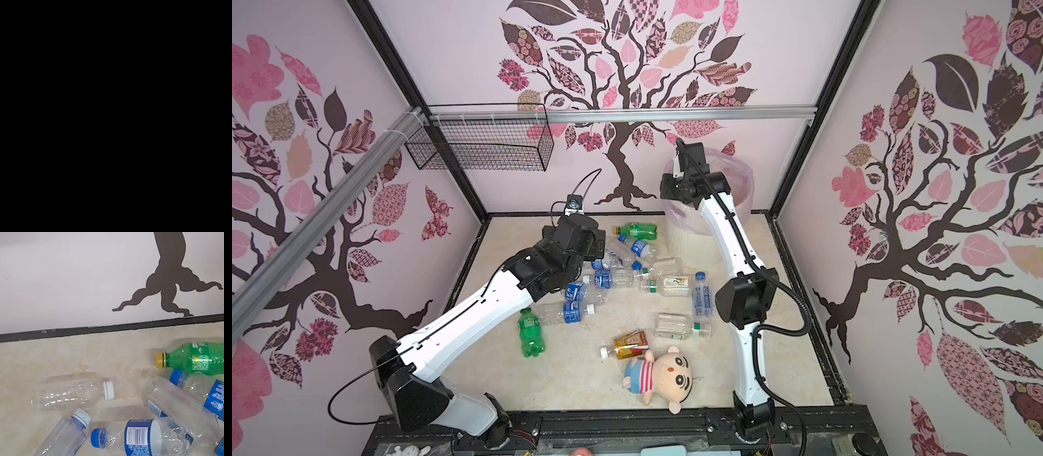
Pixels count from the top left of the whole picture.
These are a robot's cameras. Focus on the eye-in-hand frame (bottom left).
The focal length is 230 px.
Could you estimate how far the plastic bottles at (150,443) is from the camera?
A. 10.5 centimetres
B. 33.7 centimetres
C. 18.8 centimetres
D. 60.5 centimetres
B. 33.7 centimetres
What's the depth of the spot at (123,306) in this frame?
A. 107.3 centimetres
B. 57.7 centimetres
B. 57.7 centimetres
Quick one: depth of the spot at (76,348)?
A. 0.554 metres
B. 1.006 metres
A. 0.554 metres
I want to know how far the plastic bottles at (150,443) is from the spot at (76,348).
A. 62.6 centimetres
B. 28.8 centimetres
B. 28.8 centimetres
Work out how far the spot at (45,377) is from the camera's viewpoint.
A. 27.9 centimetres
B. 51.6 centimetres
B. 51.6 centimetres
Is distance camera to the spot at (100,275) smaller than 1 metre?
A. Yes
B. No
A. Yes
